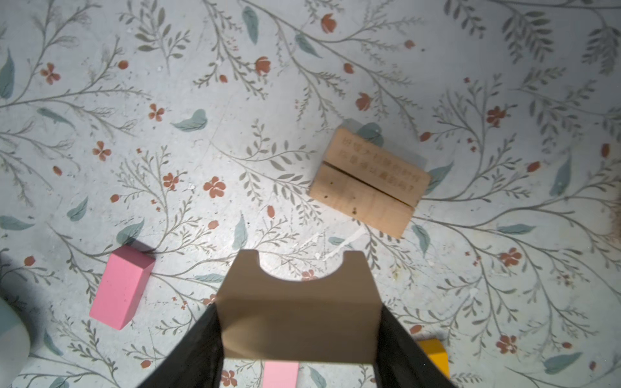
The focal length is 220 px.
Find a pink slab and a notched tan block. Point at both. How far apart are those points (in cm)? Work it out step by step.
Pink slab: pixel (130, 264), depth ≈ 17.2 cm
Notched tan block: pixel (337, 190), depth ≈ 15.7 cm
Difference in the image plane ≈ 17.0 cm
Depth difference = 17.2 - 15.7 = 1.5 cm
Distance = √(difference in the image plane² + depth difference²) = √(17.0² + 1.5²) = 17.1 cm
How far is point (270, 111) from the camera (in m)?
0.163
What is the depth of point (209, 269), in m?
0.186
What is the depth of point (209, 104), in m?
0.164
